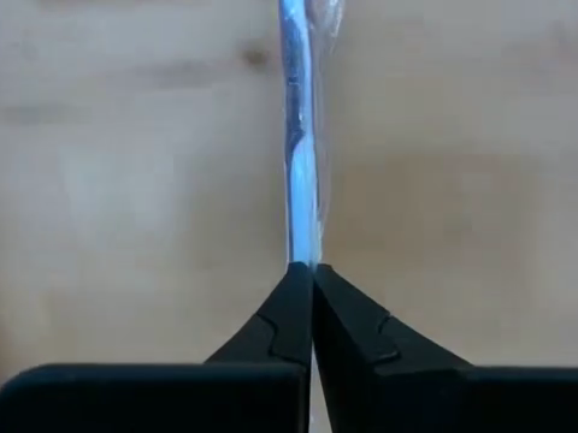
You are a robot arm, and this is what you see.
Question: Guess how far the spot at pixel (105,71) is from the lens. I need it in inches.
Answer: I'd say 4.1 inches.

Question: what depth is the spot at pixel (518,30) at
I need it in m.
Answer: Estimated at 0.095 meters.

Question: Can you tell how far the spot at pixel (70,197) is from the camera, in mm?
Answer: Its depth is about 116 millimeters.

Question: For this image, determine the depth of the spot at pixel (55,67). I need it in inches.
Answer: I'd say 4.2 inches.

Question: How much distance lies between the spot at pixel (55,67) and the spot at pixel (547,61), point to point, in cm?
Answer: I'd say 12.8 centimeters.

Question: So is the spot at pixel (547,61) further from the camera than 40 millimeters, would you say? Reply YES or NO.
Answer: YES

